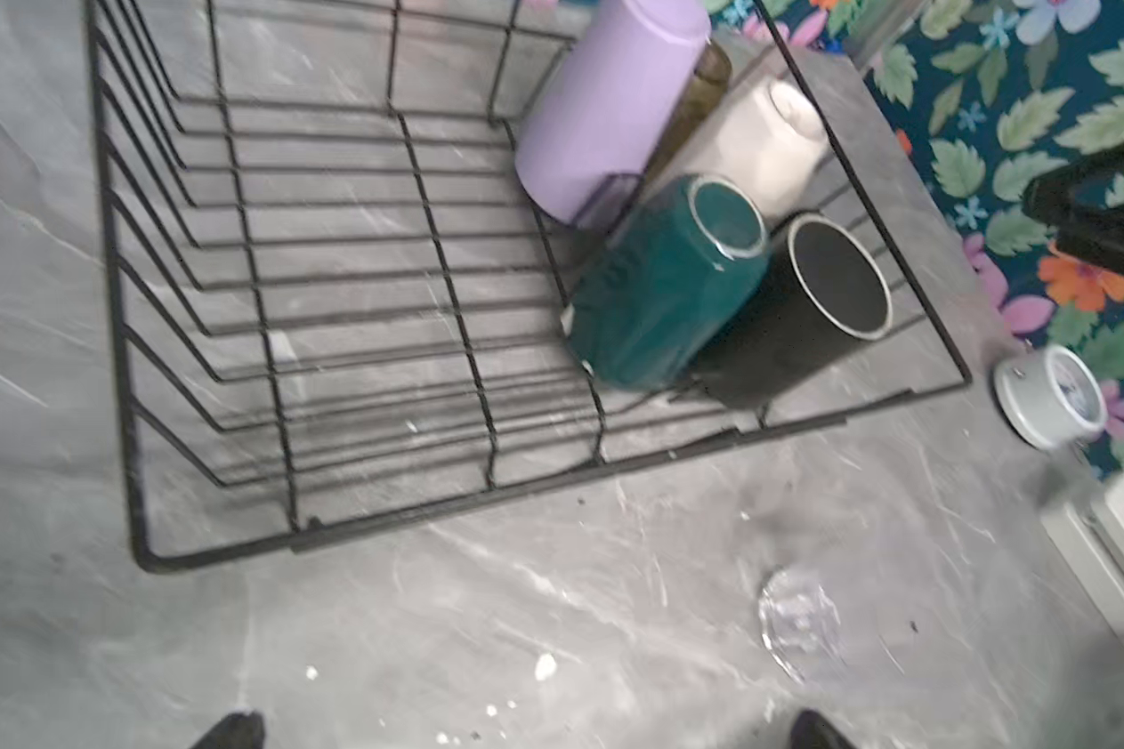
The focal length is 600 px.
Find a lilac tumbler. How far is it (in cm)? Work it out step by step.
Position in the image: (601, 116)
Edge pixels: (561, 65), (665, 124)
Span in pixels = √((665 − 561)² + (124 − 65)²) = 120 px
Real span ≈ 7.2 cm
Distance = focal length × real span ÷ span in pixels = 600 × 7.2 ÷ 120 = 36.0 cm
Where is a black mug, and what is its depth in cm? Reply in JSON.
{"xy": [820, 309], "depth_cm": 32.4}
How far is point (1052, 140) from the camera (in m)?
0.64
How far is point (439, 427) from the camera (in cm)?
35.2
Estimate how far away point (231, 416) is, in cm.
31.3
